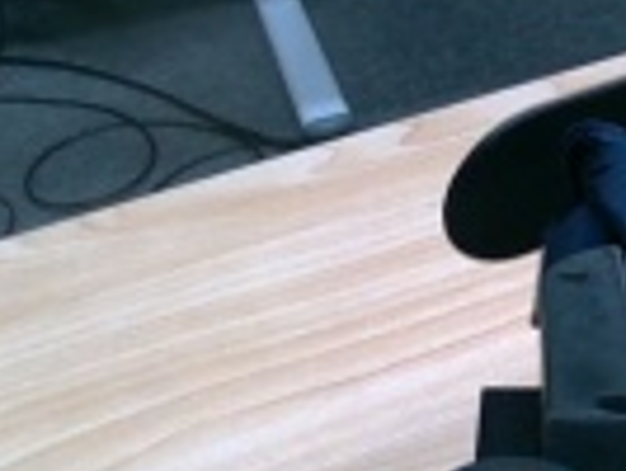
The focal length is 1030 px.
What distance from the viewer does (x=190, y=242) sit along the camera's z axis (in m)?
0.41

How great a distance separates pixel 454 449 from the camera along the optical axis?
323mm

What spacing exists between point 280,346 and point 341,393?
3.2 cm

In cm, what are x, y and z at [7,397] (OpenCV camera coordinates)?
(-10.0, 5.5, 37.1)

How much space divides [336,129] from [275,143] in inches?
3.37

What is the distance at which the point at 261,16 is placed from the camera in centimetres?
164.2

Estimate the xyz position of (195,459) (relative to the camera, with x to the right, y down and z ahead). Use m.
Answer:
(-0.036, 0.072, 0.339)

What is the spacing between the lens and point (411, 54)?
1557 mm

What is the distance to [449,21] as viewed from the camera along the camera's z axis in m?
1.60

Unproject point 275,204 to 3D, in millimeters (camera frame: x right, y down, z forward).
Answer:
(-13, -12, 420)

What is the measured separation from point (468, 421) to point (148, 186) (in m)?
1.15

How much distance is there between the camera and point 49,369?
377 millimetres

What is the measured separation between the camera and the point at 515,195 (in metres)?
0.11

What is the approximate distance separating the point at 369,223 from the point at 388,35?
124.2 centimetres

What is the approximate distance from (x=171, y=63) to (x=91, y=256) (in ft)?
4.10

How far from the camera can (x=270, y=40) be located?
163.4 centimetres

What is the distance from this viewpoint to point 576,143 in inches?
4.33
